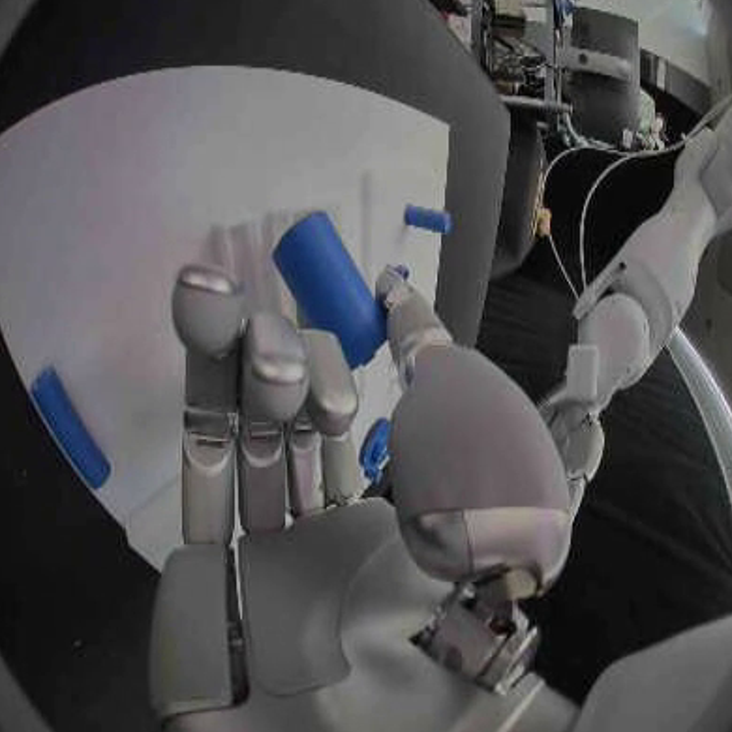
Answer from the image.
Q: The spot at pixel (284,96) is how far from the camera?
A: Close to 104 millimetres.
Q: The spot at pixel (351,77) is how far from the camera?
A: Close to 131 millimetres.
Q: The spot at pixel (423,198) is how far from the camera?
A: Close to 237 millimetres.
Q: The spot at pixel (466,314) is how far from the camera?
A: Close to 537 millimetres.
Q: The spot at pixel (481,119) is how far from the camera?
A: Close to 307 millimetres.
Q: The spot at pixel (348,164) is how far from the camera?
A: Close to 154 millimetres.
